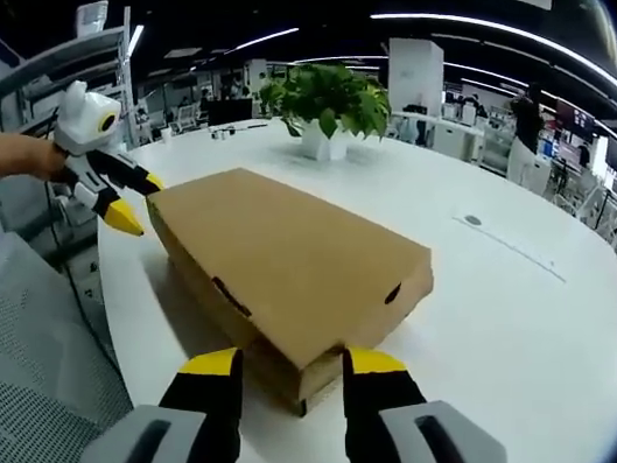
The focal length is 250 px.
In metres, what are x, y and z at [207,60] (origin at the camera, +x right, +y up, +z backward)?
(-2.592, 4.660, -5.001)

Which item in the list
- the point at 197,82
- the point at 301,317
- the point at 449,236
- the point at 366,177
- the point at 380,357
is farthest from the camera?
the point at 197,82

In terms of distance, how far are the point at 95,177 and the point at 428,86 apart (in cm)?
579.4

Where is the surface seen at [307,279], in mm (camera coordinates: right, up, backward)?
(-1, -27, -139)

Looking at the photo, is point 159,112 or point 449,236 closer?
point 449,236

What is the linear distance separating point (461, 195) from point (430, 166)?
0.229 metres

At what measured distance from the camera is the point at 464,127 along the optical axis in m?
2.584

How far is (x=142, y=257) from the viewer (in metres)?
0.321

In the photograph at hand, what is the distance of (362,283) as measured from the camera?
5.38 inches

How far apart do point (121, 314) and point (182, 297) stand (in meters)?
0.087

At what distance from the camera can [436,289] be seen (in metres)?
0.277

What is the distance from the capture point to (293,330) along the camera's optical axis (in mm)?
109

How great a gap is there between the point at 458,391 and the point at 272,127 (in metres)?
1.370

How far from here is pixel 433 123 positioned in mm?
2650

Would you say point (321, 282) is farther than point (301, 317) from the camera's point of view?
Yes

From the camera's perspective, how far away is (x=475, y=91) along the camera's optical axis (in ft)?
14.545

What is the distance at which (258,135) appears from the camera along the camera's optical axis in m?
1.083

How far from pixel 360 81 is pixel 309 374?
27.30 inches

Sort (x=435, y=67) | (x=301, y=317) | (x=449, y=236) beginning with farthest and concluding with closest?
(x=435, y=67) > (x=449, y=236) > (x=301, y=317)

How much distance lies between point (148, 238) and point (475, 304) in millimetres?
513

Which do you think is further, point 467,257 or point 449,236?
point 449,236

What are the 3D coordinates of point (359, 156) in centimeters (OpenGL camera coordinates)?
(16.8, 24.3, -76.3)

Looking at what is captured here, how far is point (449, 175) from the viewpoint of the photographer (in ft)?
2.198
